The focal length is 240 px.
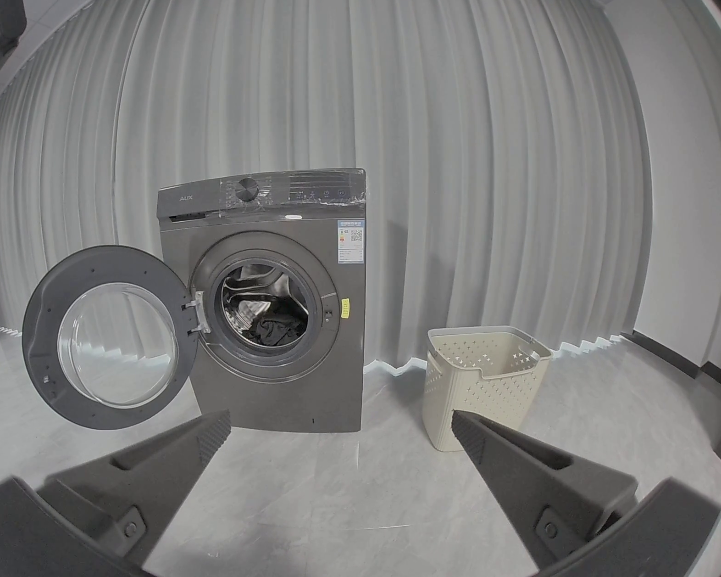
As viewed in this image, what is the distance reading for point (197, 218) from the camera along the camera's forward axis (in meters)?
0.53

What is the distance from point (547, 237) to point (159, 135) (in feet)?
6.43

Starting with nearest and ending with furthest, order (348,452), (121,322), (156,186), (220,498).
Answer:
1. (220,498)
2. (348,452)
3. (156,186)
4. (121,322)

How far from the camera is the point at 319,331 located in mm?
652

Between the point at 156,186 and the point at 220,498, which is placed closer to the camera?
the point at 220,498

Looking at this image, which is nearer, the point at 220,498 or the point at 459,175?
the point at 220,498

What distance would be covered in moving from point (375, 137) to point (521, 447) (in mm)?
1072

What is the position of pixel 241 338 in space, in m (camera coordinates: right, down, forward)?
(-0.381, 0.163, 0.699)

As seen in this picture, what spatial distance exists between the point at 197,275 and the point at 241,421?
532mm

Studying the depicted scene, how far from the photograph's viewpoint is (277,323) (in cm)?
78.8

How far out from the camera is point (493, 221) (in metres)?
1.00

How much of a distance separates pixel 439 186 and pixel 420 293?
0.49 metres

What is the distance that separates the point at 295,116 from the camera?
887 mm

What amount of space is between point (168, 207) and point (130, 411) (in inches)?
21.65

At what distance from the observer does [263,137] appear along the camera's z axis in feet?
2.84

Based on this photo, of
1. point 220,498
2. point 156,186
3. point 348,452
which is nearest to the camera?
point 220,498

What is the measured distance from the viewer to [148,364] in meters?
1.01

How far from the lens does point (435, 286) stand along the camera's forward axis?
3.618 ft

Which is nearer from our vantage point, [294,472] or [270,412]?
[294,472]

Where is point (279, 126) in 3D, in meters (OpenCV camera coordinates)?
(-0.337, -0.715, 0.882)

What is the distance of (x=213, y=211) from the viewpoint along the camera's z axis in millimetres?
530

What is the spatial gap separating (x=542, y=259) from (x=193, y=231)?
149.2 centimetres

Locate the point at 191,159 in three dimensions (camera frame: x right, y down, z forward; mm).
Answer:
(-753, -598, 842)
